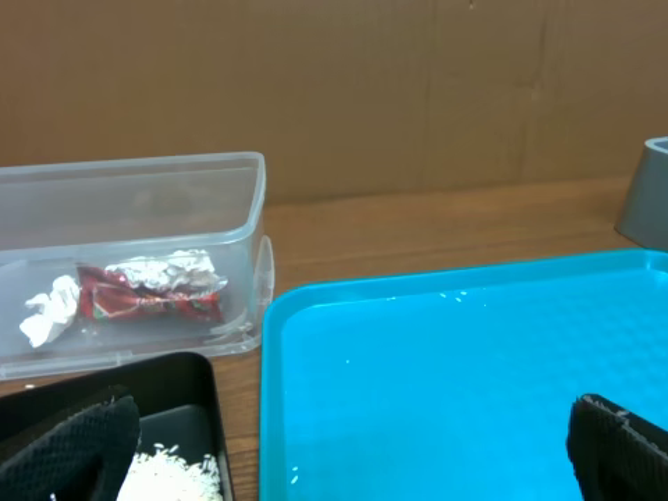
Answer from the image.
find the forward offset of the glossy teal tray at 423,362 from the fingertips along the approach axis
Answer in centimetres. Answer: 20.1
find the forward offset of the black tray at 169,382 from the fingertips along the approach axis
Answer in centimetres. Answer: 16.1
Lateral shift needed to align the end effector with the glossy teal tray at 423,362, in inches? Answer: right by 2.1
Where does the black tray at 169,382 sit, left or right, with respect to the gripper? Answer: left
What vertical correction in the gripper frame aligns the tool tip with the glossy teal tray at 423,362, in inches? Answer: down by 6.1
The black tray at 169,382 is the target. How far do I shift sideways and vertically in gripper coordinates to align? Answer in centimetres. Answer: left by 12.4, down by 13.9
